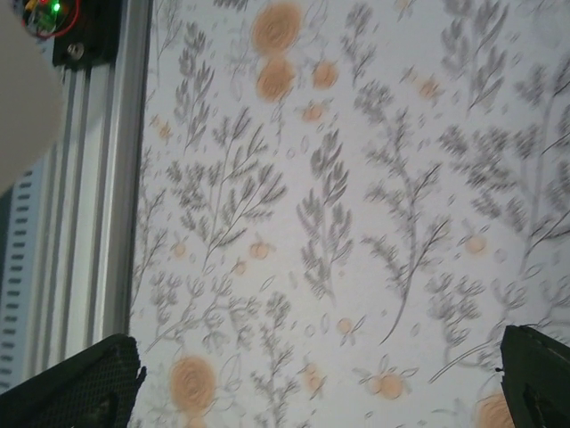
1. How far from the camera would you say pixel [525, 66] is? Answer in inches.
~8.0 inches
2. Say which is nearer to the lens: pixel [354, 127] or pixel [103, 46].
pixel [354, 127]
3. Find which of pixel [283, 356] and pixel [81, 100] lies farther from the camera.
pixel [81, 100]
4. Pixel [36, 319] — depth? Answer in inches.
~13.5 inches
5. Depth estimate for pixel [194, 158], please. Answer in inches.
~11.7 inches
